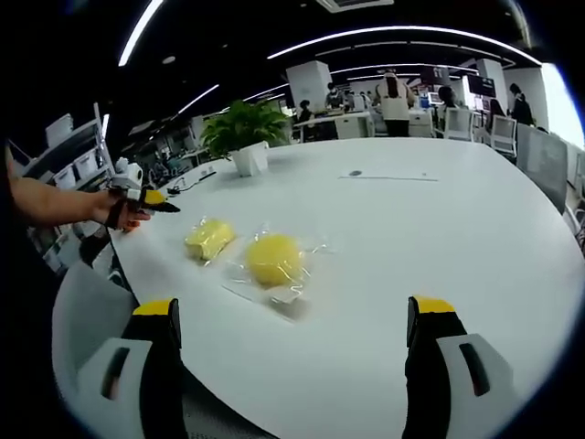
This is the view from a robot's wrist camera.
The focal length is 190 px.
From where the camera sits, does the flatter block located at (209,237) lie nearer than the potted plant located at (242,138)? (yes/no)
yes
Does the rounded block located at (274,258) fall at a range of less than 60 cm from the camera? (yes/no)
yes
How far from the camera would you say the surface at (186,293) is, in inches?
11.0 in or so.
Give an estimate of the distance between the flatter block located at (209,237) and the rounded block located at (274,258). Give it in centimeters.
Estimated: 16.9 cm.
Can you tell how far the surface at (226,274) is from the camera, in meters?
Its depth is about 0.306 m.
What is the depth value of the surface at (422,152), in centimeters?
About 64.2 cm from the camera.
